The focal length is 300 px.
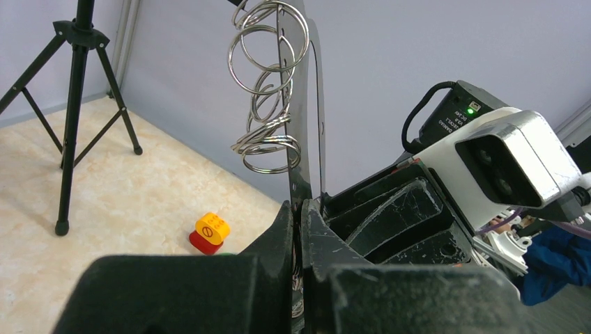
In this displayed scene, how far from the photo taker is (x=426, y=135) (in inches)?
9.54

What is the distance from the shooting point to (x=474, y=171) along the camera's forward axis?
166mm

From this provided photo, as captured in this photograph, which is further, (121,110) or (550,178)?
(121,110)

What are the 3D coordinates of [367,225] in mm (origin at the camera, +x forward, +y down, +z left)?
(175, 34, -39)

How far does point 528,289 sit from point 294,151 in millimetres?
1777

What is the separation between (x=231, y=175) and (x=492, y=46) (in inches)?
27.07

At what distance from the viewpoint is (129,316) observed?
0.030 meters

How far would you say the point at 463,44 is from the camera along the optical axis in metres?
0.628

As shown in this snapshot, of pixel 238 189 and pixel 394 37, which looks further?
pixel 238 189

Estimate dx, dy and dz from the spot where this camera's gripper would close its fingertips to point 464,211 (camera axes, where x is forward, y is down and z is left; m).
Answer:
(0.029, 0.007, -0.098)

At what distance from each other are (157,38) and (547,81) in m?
0.923

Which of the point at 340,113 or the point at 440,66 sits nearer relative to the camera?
the point at 440,66

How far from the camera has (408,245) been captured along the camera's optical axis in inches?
6.75

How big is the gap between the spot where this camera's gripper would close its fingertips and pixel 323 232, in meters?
0.050

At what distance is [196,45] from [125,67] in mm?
239

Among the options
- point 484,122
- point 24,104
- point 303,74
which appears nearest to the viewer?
point 303,74

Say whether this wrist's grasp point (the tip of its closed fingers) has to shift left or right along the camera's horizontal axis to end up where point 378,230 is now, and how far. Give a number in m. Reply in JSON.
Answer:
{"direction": "right", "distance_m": 0.045}

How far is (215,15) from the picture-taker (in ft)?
2.384

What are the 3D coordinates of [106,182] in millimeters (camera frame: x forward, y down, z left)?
(624, 33, 405)

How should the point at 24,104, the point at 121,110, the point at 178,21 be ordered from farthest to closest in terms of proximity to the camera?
the point at 178,21 → the point at 24,104 → the point at 121,110

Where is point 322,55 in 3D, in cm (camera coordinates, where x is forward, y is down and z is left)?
(70.6, -26.3, -5.1)

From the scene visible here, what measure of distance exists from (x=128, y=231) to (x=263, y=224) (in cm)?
30.3

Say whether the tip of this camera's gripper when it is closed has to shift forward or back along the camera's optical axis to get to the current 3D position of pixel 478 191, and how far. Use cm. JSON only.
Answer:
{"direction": "forward", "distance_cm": 2.1}

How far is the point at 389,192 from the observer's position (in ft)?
0.603

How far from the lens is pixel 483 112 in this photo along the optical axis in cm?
20.9

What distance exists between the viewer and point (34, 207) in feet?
1.696

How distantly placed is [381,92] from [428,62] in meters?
0.116
